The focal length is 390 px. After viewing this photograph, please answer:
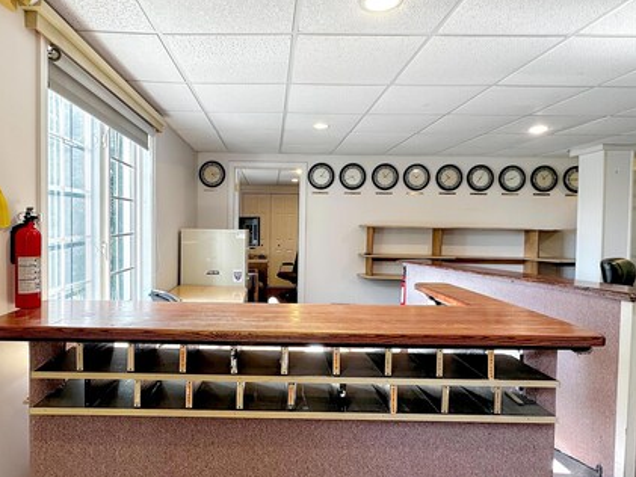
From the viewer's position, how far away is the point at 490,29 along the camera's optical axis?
179cm

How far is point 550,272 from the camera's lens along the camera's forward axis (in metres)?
5.34

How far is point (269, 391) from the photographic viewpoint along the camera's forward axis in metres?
1.23

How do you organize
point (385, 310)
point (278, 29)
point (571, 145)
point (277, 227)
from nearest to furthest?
point (385, 310) < point (278, 29) < point (571, 145) < point (277, 227)

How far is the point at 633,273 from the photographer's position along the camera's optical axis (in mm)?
3041

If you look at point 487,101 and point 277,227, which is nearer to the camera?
point 487,101

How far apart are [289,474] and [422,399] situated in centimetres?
48

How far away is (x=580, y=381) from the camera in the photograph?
7.94ft

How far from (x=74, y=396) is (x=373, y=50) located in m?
1.91

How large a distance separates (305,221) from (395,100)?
2324 millimetres

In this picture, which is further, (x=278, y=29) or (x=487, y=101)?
(x=487, y=101)

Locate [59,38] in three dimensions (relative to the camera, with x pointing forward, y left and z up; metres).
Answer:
(1.46, 1.07, 0.83)

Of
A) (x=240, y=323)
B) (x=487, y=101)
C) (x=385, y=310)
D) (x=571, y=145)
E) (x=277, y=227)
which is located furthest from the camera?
(x=277, y=227)

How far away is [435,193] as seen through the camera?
16.5 feet

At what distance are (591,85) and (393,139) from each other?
5.60ft

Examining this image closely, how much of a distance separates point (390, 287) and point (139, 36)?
4.15 metres

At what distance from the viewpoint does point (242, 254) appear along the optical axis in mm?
3896

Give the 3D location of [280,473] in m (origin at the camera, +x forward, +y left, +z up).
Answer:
(1.21, 0.13, -0.73)

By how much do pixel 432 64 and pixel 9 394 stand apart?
240cm

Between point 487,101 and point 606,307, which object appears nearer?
point 606,307

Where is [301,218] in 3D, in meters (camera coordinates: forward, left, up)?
(4.84, 0.25, 0.26)

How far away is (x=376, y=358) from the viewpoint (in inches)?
50.8

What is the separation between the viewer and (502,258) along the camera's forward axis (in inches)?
198
